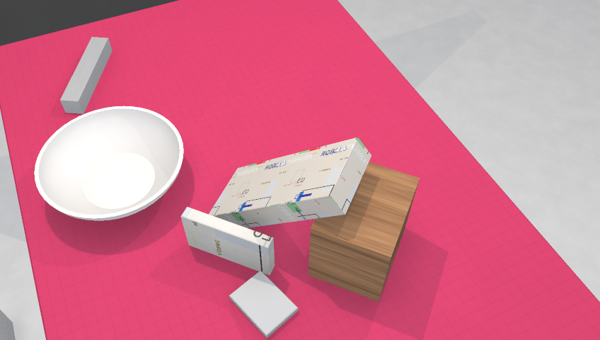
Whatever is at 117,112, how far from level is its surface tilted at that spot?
67°
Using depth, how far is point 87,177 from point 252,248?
0.229 meters
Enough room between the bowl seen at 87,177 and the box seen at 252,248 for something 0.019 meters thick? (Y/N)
Y
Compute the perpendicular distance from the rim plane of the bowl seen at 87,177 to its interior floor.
0.039 meters
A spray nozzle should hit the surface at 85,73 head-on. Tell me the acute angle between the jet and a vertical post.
0°
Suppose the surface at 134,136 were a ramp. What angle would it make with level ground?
42°
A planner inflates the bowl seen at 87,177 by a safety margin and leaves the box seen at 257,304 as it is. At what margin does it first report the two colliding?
0.124 meters
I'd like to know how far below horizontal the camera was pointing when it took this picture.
52°
